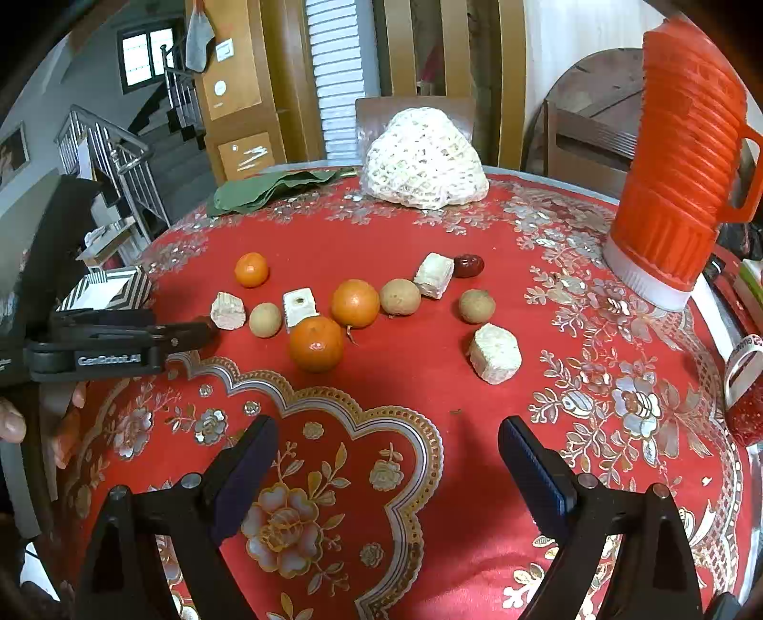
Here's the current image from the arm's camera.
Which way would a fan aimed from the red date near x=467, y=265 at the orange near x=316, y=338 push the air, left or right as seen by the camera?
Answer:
Left
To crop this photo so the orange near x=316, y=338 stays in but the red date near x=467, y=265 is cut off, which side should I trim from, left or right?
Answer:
Right
